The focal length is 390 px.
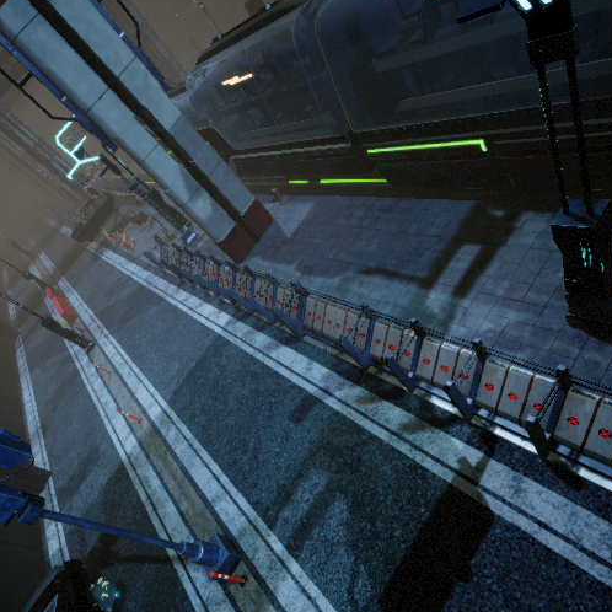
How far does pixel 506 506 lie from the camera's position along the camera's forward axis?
19.8 ft

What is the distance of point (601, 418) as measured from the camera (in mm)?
5586

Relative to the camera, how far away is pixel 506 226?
9108mm

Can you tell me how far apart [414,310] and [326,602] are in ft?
19.6

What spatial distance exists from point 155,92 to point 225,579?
1270cm

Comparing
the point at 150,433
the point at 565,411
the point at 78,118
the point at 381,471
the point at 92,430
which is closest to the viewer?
the point at 565,411

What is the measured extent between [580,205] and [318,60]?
7.69 meters

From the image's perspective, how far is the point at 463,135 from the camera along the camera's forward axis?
8.90 meters

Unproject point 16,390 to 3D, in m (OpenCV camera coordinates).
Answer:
(-16.05, 4.67, 20.29)

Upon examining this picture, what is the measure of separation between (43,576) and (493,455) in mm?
12578

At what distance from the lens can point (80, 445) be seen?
45.0 feet

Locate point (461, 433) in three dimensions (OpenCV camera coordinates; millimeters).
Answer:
(2689, 2242, 7014)

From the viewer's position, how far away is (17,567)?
10.1m

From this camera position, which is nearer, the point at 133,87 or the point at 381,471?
the point at 381,471

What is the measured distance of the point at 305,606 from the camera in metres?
6.62

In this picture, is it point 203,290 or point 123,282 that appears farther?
point 123,282

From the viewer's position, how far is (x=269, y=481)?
8.49 meters

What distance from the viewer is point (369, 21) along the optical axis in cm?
892

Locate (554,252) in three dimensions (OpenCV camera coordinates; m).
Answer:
(4.78, -1.01, 8.13)

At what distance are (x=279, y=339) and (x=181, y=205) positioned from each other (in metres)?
5.74

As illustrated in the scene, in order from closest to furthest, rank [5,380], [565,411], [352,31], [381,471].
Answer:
[565,411]
[381,471]
[352,31]
[5,380]

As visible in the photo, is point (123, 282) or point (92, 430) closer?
point (92, 430)

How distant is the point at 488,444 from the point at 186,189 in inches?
432
